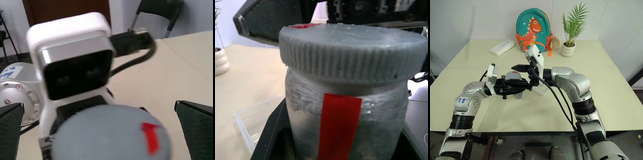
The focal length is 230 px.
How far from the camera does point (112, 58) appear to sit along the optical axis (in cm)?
12.4

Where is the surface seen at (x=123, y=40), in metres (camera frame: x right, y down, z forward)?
(0.009, -0.023, 0.136)

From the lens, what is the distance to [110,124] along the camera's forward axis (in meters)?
0.089

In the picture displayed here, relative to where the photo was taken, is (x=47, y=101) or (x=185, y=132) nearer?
(x=185, y=132)

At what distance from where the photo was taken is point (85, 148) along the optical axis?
79 mm

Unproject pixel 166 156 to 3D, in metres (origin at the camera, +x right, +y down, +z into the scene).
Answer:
(0.021, 0.027, 0.081)

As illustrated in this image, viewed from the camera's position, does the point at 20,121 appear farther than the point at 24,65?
No

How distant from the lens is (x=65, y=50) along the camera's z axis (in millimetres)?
113

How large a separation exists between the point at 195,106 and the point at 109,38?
0.186 feet

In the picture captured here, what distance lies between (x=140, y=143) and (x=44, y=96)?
80mm

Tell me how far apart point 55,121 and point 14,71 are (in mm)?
103

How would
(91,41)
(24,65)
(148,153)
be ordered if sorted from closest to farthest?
(148,153), (91,41), (24,65)

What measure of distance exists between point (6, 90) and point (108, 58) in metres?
0.130

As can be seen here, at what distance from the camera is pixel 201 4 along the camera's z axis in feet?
3.253

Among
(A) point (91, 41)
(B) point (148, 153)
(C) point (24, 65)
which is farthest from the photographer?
(C) point (24, 65)

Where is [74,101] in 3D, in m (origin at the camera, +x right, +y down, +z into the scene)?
(-0.022, 0.014, 0.146)

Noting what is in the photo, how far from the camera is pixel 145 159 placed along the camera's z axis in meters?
0.077

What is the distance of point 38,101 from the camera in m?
0.214

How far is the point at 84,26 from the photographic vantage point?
11.9 centimetres

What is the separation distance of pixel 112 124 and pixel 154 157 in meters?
0.020

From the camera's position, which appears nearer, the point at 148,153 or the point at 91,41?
the point at 148,153

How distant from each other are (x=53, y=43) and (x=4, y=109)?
43mm

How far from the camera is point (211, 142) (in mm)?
79
